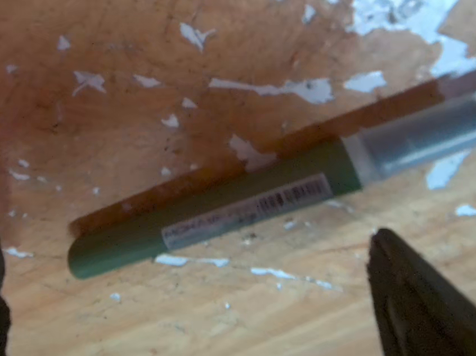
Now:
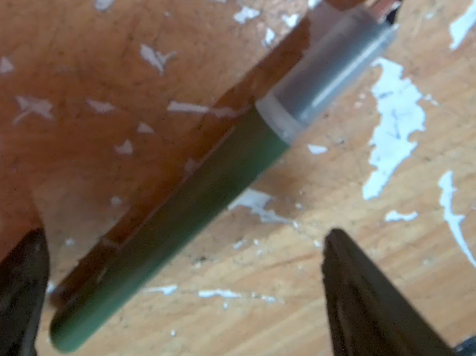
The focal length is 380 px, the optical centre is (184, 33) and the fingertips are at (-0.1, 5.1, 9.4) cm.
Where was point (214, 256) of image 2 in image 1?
[264, 234]
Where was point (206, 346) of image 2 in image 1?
[262, 324]
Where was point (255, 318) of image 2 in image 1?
[311, 302]
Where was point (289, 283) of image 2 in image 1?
[346, 271]
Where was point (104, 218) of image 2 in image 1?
[156, 186]
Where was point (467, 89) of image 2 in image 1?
out of view
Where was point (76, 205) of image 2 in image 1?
[130, 172]
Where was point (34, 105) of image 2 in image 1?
[88, 79]
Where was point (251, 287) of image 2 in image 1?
[305, 271]
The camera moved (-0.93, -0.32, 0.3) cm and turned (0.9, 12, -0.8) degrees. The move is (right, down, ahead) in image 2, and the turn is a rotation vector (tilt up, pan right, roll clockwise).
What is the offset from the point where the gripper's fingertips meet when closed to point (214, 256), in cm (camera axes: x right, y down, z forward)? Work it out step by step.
Same point in image 1: (264, 234)
Lens distortion: small
Corrected for the turn = (264, 234) rotated by (-0.9, -12, 0.8) degrees = (181, 238)
Disparity in x = 181 - 214 = -33 px
Pixels from centre = 181 - 184 = -3 px
Depth = (focal length * move right - pixels from centre * move ahead) / disparity = (380 * (-0.93) - (-3) * 0.3) / (-33) = (-353.4 - (-0.9)) / (-33) = -352.5 / (-33) = 10.7 cm
Right of the camera ~ 0.9 cm
Down from the camera ~ 5.9 cm
From the fingertips = (right, down, depth) - fingertips = (0.9, 5.9, 10.7) - (-0.1, 5.1, 9.4) = (1.0, 0.8, 1.3) cm
Would closing now pinch that exact spot? maybe
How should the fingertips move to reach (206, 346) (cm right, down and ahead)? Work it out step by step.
Same point in image 1: (262, 324)
Lens distortion: small
Corrected for the turn = (262, 324) rotated by (-0.9, -12, 0.8) degrees = (178, 328)
Disparity in x = 178 - 206 = -28 px
Pixels from centre = 178 - 184 = -6 px
Depth = (focal length * move right - pixels from centre * move ahead) / disparity = (380 * (-0.93) - (-6) * 0.3) / (-28) = (-353.4 - (-1.8)) / (-28) = -351.6 / (-28) = 12.6 cm
Right of the camera ~ 0.7 cm
Down from the camera ~ 9.8 cm
From the fingertips = (right, down, depth) - fingertips = (0.7, 9.8, 12.6) - (-0.1, 5.1, 9.4) = (0.8, 4.7, 3.2) cm
Would closing now pinch that exact spot? no
